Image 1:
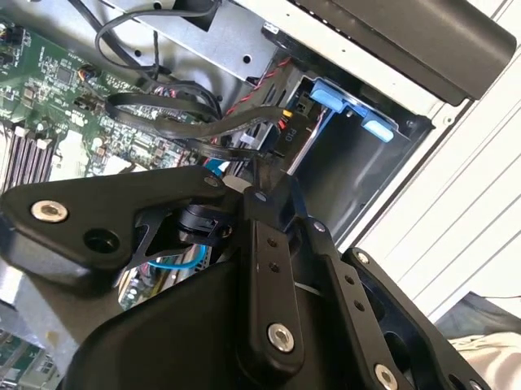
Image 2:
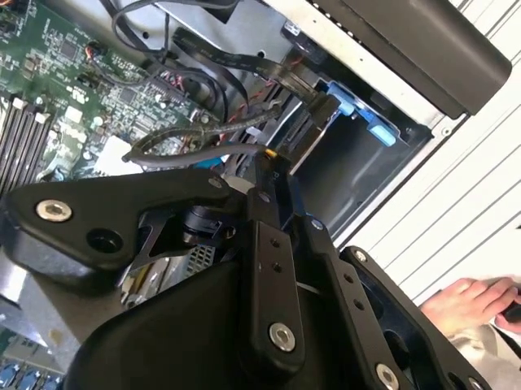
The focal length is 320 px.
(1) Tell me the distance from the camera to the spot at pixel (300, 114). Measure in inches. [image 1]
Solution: 6.3 in
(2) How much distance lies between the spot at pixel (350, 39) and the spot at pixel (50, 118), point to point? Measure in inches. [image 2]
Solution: 11.6 in
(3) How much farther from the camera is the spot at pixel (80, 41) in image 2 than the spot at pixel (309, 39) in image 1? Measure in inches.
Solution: 5.7 in
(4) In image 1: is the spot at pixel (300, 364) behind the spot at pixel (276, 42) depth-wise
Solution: no
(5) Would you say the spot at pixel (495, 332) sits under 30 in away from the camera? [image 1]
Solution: yes
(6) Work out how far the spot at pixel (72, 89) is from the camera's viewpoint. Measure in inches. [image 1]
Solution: 11.6 in
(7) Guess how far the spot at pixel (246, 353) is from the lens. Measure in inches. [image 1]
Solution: 2.4 in
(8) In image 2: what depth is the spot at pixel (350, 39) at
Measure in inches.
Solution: 5.8 in
